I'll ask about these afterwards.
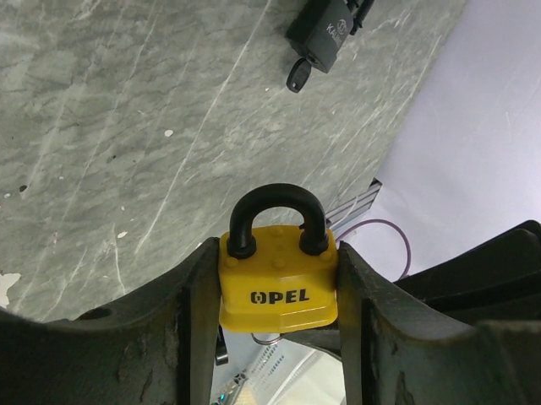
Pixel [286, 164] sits 43 centimetres from the camera.
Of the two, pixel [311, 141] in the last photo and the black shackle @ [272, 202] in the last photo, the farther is pixel [311, 141] in the last photo.
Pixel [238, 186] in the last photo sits 38 centimetres from the camera.
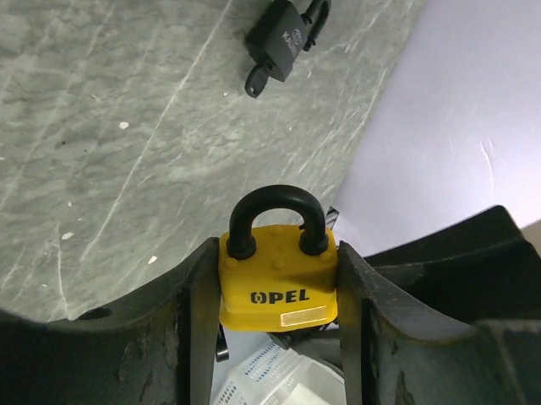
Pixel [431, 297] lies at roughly 19 centimetres from the camera.
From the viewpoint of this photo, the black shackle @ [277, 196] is 12 centimetres away.
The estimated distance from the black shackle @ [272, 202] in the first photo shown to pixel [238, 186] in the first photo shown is 27 centimetres.
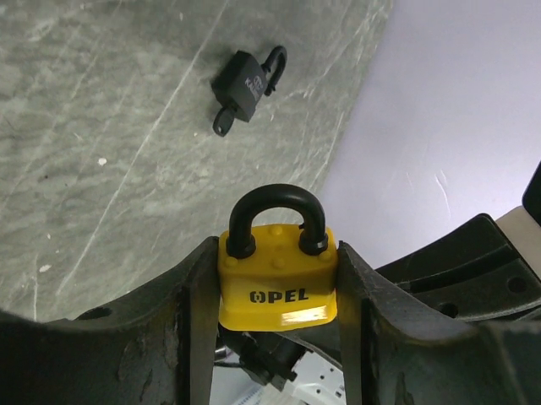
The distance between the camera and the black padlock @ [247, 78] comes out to 35 centimetres.
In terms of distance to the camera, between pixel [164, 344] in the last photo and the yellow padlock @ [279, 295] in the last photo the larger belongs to the yellow padlock @ [279, 295] in the last photo.
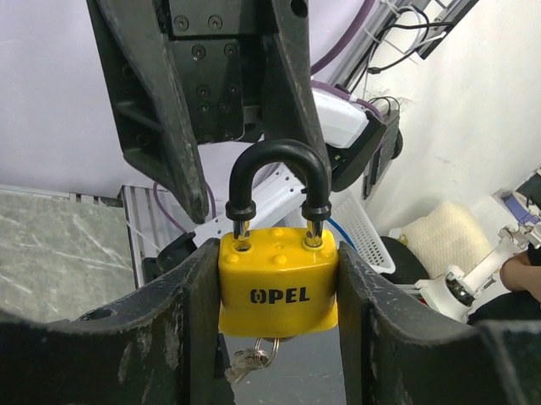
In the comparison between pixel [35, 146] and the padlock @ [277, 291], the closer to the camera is the padlock @ [277, 291].
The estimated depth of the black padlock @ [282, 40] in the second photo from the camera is 31 centimetres.
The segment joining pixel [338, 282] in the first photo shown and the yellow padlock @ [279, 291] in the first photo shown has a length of 2 centimetres.
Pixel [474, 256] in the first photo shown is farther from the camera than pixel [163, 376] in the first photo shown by 9 centimetres.
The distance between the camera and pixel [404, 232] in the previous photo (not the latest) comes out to 70 centimetres.
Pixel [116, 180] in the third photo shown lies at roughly 32 centimetres from the camera.
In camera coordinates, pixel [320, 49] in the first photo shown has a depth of 29 centimetres.
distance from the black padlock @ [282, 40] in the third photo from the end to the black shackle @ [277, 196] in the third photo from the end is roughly 23 centimetres
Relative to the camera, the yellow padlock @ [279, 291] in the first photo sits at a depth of 13 centimetres.
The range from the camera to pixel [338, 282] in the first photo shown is 13 centimetres.
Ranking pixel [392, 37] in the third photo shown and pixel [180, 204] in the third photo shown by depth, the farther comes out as pixel [392, 37] in the third photo shown.
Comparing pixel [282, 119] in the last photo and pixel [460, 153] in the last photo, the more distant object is pixel [460, 153] in the last photo.
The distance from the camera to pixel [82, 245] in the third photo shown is 32 centimetres.
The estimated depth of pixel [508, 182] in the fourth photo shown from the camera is 210 centimetres.
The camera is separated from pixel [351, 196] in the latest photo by 107 centimetres.
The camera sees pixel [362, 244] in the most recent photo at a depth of 97 centimetres.
